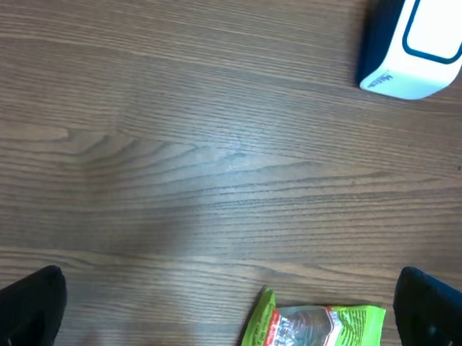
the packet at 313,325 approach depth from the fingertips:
17.9 cm.
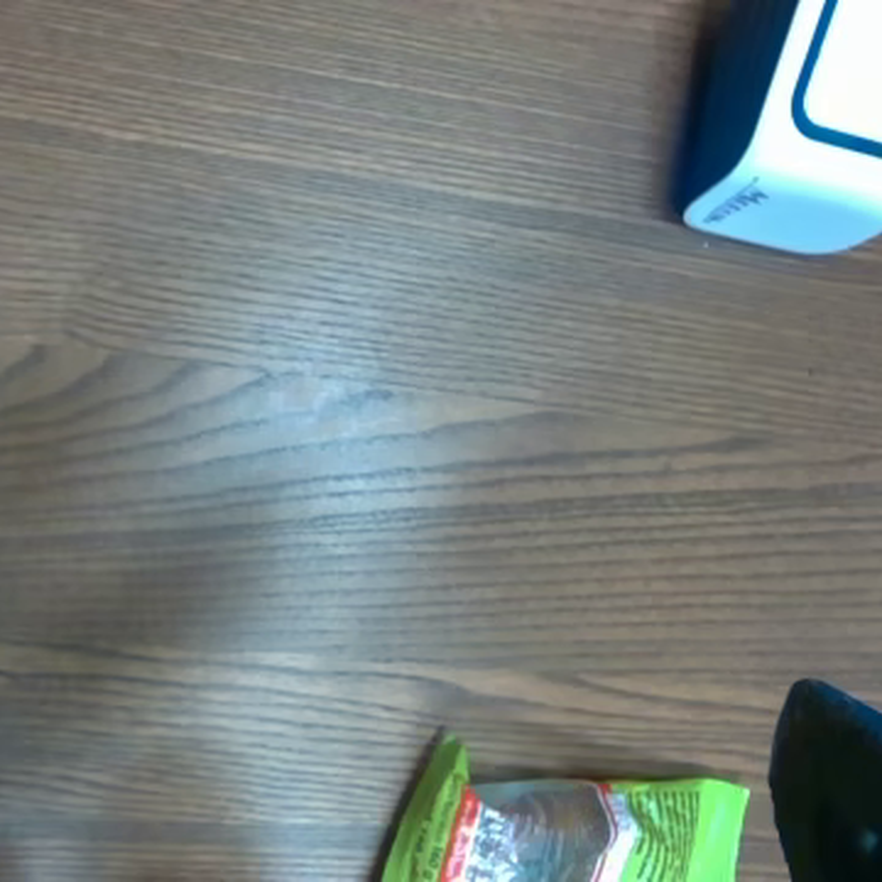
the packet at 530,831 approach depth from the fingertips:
17.6 cm.
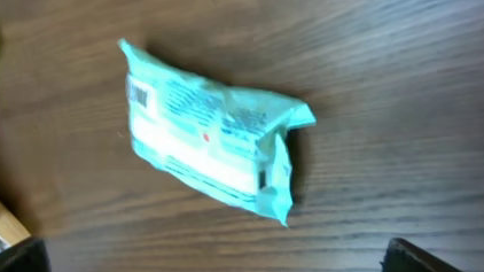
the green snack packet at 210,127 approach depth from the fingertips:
10.0 cm.
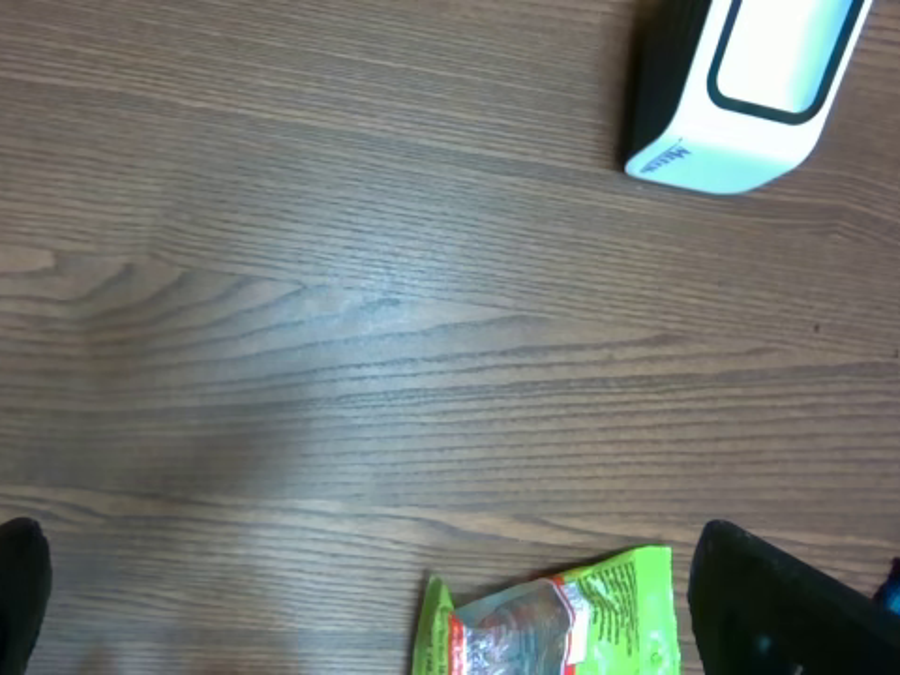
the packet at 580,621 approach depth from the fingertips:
17.2 cm.
